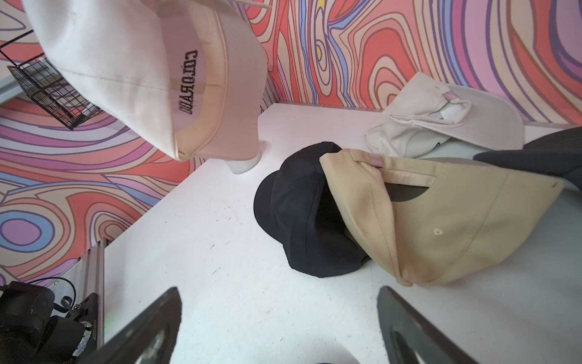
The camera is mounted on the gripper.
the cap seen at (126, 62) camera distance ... 15.3 cm
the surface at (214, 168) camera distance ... 63.2 cm
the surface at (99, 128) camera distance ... 54.6 cm
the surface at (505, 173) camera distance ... 19.4 cm
